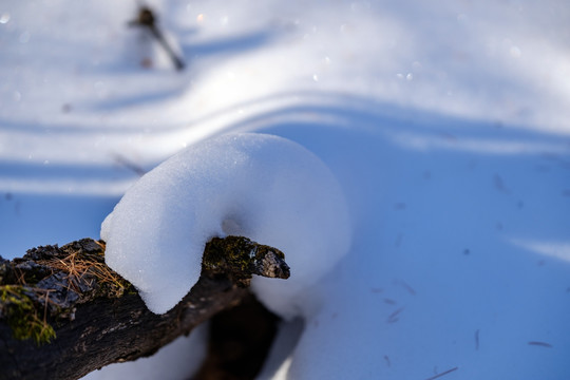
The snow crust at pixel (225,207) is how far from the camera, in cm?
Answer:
~48 cm.
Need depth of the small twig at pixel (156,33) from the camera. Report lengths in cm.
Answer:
~73 cm.
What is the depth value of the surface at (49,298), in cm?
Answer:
~41 cm.
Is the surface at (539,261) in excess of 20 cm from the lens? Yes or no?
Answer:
Yes.
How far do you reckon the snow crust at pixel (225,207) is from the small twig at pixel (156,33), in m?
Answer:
~0.37 m.
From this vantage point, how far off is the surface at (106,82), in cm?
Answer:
~69 cm.
